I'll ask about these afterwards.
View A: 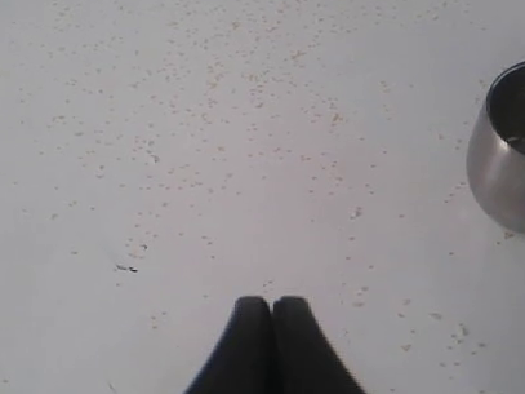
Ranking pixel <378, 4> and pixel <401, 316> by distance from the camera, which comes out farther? Pixel <378, 4>
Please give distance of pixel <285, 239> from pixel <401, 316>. 79 millimetres
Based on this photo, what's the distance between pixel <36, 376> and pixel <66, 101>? 200 millimetres
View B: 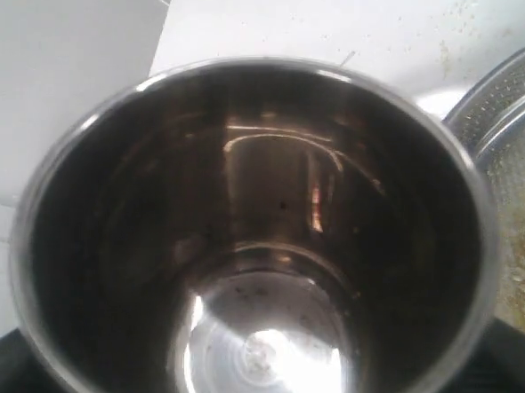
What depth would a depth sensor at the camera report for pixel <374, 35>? 330 millimetres
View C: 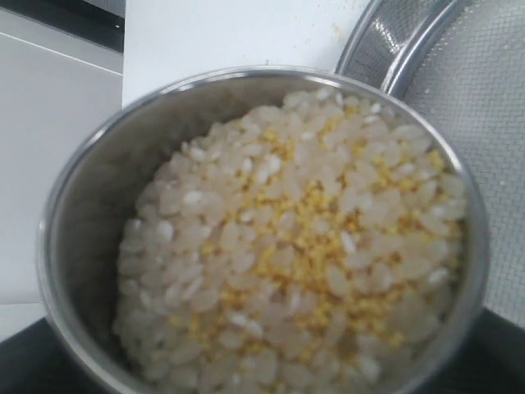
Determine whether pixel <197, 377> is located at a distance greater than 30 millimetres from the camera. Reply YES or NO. YES
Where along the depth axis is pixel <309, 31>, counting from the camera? 305 millimetres
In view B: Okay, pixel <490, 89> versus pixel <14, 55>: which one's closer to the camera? Pixel <490, 89>
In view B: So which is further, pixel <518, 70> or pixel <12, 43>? Pixel <12, 43>
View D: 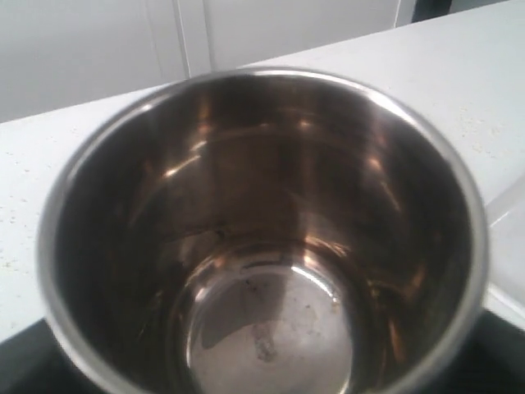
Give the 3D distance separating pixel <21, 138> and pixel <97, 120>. 78 millimetres
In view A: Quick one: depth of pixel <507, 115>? 337 millimetres
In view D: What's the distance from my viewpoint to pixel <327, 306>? 132 millimetres
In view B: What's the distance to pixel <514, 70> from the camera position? 212 millimetres
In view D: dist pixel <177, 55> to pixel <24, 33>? 281 millimetres
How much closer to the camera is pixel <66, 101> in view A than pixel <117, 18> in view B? 222 millimetres
